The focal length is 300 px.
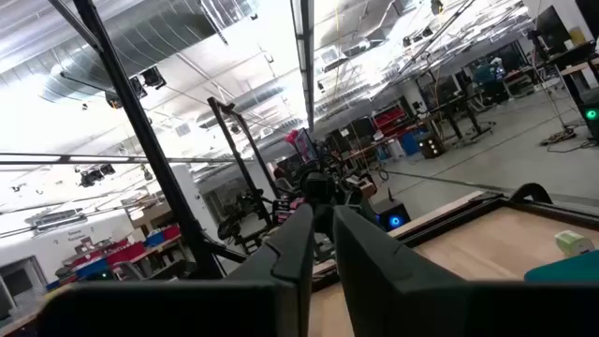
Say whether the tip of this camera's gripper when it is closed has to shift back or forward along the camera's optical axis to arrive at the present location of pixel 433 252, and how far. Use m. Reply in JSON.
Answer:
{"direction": "forward", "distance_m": 0.553}

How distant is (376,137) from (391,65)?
4.594 ft

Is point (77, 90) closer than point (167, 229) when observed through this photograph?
Yes

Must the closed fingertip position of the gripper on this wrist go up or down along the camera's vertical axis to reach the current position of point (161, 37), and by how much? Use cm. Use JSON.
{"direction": "up", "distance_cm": 113.1}

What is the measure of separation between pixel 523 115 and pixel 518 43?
1.307 meters

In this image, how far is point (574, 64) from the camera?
312.9 centimetres

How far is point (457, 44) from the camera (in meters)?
5.608

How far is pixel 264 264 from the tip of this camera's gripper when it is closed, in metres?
0.048

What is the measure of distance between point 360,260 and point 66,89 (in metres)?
3.291

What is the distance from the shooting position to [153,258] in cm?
488.5

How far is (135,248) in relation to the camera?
4.449 m

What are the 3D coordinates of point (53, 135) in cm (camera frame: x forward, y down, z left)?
(359.4, -36.5, 291.1)

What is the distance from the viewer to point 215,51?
3.762 metres

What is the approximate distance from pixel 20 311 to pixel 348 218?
4667mm

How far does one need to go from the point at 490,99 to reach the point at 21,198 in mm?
8311

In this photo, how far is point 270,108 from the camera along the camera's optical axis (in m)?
5.584

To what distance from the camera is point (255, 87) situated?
17.233ft

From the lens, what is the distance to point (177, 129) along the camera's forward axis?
526.0 cm

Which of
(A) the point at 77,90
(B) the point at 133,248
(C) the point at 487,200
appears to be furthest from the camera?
(B) the point at 133,248

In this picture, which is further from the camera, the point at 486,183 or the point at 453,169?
the point at 453,169

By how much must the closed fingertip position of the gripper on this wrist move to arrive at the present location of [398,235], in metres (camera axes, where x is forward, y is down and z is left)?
(0.699, 0.166, -0.256)

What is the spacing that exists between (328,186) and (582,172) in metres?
3.131

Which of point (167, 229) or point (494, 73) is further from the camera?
point (494, 73)

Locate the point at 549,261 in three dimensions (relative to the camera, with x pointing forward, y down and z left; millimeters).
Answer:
(454, 144, -380)

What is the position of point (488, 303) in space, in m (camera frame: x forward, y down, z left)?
(0.035, 0.016, -0.022)

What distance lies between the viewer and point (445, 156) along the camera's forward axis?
574.0 centimetres

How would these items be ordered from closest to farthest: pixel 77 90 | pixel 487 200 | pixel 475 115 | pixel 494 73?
pixel 487 200 → pixel 77 90 → pixel 494 73 → pixel 475 115
